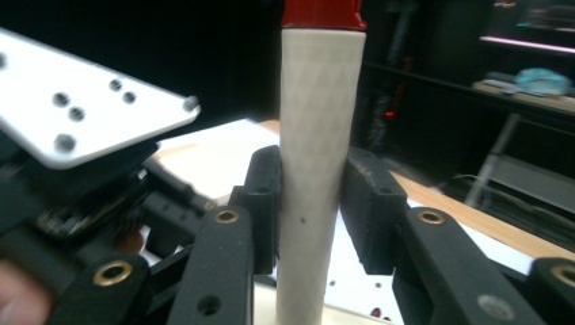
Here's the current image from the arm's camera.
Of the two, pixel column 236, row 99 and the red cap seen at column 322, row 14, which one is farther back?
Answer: pixel column 236, row 99
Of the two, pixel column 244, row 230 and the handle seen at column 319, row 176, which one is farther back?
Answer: the handle seen at column 319, row 176
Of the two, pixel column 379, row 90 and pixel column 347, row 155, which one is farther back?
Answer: pixel column 379, row 90
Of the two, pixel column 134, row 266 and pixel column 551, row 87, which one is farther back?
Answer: pixel column 551, row 87
